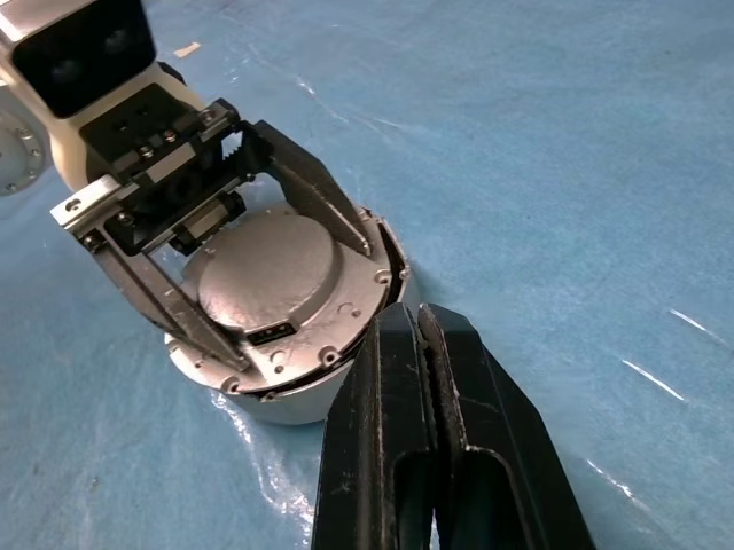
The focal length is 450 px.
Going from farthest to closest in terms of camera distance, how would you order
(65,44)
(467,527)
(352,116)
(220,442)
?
1. (352,116)
2. (220,442)
3. (65,44)
4. (467,527)

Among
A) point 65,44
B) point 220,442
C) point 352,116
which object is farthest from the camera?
point 352,116

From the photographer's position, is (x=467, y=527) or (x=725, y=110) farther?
(x=725, y=110)

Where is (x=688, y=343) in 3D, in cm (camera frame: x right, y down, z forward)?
(10.7, 2.1, 14.5)

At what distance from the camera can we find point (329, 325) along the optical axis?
0.477 feet

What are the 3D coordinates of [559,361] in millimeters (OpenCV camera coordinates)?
(68, 29, 154)

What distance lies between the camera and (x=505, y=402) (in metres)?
0.067

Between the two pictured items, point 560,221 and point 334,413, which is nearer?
point 334,413

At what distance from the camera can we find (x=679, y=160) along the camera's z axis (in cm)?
18.6

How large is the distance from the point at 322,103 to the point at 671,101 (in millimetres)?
193

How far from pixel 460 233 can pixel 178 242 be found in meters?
0.118

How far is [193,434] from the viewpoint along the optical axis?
7.04 inches

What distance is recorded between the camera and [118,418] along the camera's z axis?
0.195 m

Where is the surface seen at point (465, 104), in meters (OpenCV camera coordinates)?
(0.058, -0.096, 0.249)

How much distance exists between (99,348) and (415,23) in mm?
293

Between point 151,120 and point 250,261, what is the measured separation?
0.212ft

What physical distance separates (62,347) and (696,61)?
0.346 meters

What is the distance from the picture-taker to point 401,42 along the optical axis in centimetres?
31.0

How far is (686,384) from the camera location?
13.9 centimetres

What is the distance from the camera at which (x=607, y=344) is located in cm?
15.3

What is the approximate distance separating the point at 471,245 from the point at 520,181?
0.139 feet

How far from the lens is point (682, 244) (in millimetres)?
165

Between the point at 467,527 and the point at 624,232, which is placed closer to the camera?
the point at 467,527
